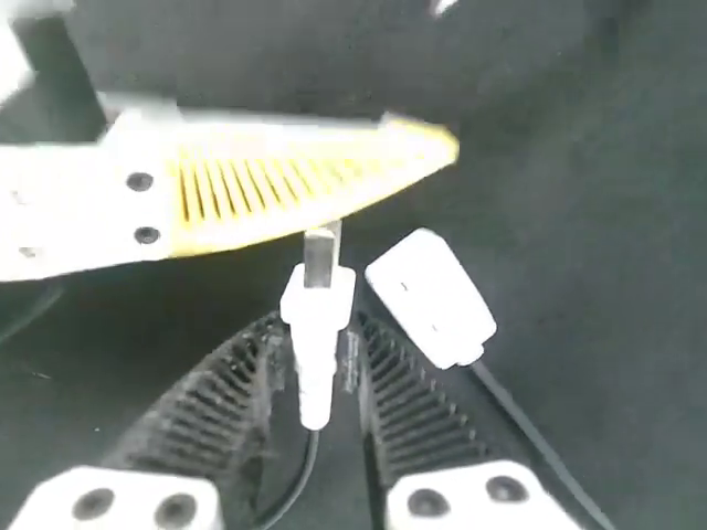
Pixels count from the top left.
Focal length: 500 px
Give me the range from the camera to the white two-prong plug at pixel (315, 319). Give it in millimetres. Number only. -> 118
Tell which is farther away: point (108, 75) or point (118, 253). -> point (108, 75)
Estimate how far the white two-prong plug at pixel (315, 319) lies from the white outlet socket at pixel (431, 298) in the physical scene. Give it in millimetres. Number only. -> 75
How far apart, point to point, are point (400, 66) and point (591, 91) in millimetres? Number only. -> 76
